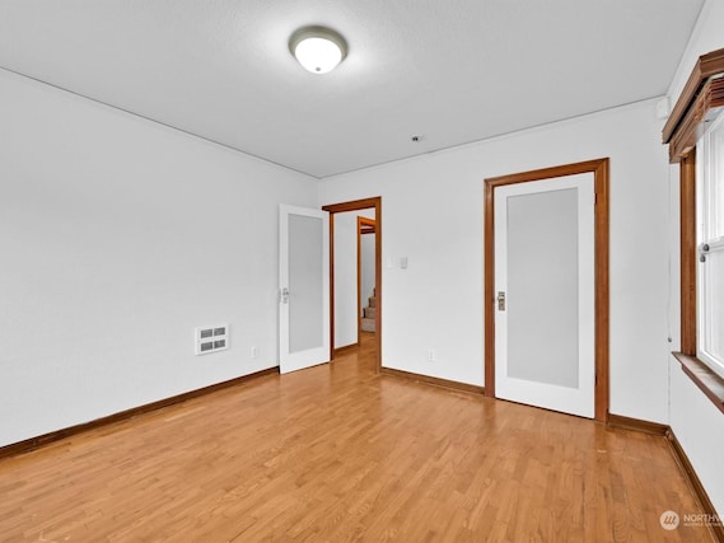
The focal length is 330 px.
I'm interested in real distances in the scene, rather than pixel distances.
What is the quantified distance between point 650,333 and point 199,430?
3.64 m

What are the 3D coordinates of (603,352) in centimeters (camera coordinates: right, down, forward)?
(200, 68, 287)

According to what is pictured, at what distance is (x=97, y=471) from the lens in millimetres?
2051

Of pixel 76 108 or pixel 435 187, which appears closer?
pixel 76 108

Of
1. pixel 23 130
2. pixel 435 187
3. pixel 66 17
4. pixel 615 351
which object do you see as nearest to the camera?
pixel 66 17

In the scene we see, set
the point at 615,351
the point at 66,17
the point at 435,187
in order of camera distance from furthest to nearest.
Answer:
the point at 435,187 > the point at 615,351 > the point at 66,17

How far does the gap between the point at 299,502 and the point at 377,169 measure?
11.8 ft

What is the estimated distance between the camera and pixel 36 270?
7.57 ft

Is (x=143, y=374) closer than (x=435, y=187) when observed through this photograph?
Yes

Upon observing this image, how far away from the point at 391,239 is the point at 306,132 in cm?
158

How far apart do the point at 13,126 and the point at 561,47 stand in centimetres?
368

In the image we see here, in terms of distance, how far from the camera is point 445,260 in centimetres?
370

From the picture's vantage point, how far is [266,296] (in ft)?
13.3

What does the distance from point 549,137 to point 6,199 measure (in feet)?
14.2

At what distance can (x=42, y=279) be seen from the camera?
7.66ft

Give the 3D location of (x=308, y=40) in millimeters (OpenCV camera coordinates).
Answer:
(-313, -1327, 1904)

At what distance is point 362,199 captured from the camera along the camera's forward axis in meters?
4.41

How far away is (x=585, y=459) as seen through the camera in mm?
2299

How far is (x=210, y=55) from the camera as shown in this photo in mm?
2084

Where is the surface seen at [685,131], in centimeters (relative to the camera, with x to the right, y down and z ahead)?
(190, -83, 207)

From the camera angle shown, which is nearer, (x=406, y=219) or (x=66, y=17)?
(x=66, y=17)

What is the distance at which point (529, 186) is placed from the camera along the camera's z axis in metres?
3.23

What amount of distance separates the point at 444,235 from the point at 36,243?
356 cm
